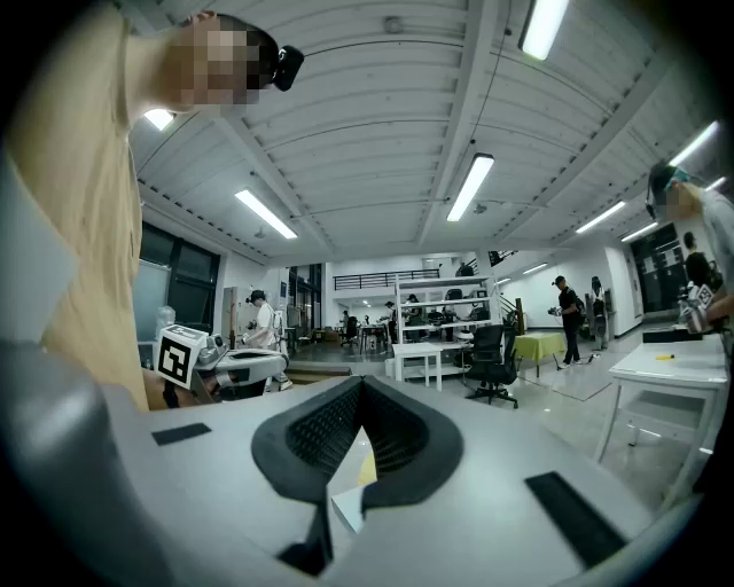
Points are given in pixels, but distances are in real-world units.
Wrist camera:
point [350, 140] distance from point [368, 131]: 21cm.
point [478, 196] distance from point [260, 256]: 473cm.
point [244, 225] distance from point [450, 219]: 351cm.
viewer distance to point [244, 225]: 275cm.
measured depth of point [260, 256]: 394cm.
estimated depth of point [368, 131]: 136cm.
